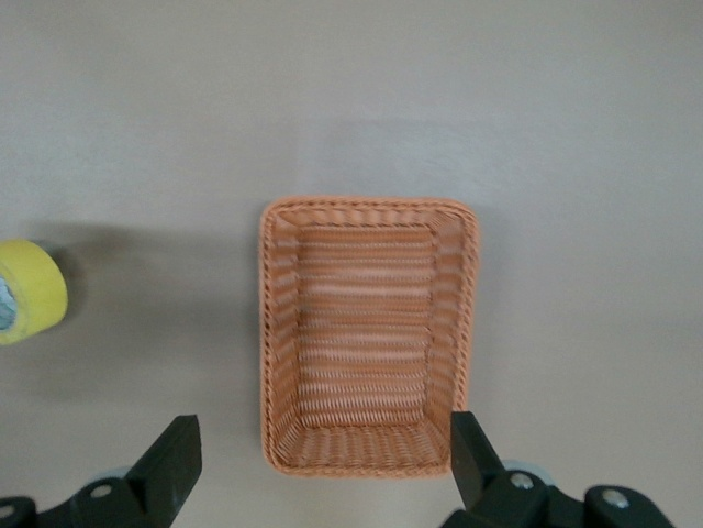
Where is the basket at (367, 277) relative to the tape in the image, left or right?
Right.

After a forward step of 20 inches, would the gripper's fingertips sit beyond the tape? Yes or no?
Yes.

